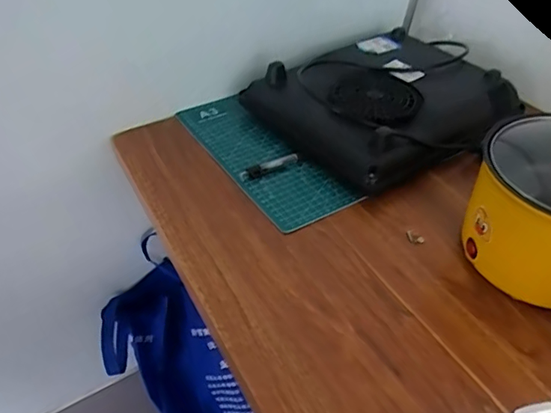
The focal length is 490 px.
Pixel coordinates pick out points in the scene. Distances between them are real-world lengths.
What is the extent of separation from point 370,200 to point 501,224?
0.167 meters

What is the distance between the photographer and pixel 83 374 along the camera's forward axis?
133.3 cm

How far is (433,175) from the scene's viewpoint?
0.630m

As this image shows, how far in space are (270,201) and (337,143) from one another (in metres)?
0.124

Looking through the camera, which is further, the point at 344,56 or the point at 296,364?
the point at 344,56

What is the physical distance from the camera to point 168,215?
1.876ft

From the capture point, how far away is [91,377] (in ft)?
4.433

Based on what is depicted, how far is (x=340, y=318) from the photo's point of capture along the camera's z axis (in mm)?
468

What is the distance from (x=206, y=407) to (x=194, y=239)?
0.588 metres

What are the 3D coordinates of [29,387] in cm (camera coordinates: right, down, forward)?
(-64.4, 47.3, 127.4)

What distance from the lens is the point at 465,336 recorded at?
1.491ft

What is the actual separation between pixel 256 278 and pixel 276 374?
0.361 ft

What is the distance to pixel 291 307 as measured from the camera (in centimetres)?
47.2

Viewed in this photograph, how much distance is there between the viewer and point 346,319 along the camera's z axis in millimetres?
468

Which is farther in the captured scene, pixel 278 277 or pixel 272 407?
pixel 278 277

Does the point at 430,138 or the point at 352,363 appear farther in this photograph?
the point at 430,138

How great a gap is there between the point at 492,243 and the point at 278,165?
27.7 cm

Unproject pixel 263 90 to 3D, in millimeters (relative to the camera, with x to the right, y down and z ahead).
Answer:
(-17, -167, 703)

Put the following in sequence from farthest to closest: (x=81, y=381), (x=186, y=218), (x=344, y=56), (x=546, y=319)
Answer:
1. (x=81, y=381)
2. (x=344, y=56)
3. (x=186, y=218)
4. (x=546, y=319)

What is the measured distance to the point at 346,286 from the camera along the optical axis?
496mm

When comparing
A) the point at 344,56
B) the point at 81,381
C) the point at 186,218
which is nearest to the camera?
the point at 186,218

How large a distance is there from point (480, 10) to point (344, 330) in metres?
0.628

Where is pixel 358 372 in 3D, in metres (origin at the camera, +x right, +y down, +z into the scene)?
(0.073, 0.146, 0.425)
